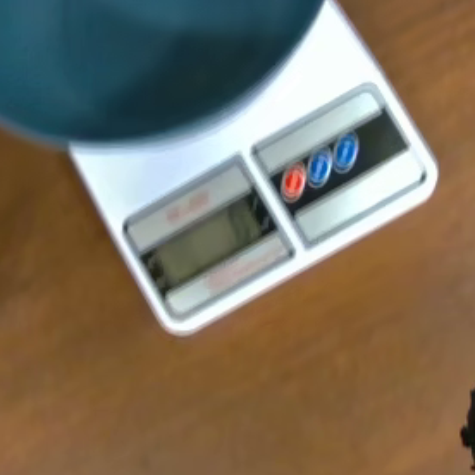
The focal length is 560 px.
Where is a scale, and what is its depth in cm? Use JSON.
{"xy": [233, 202], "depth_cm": 27.4}
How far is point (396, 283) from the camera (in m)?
0.278
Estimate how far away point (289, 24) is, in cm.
23.5
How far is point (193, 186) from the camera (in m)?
0.276
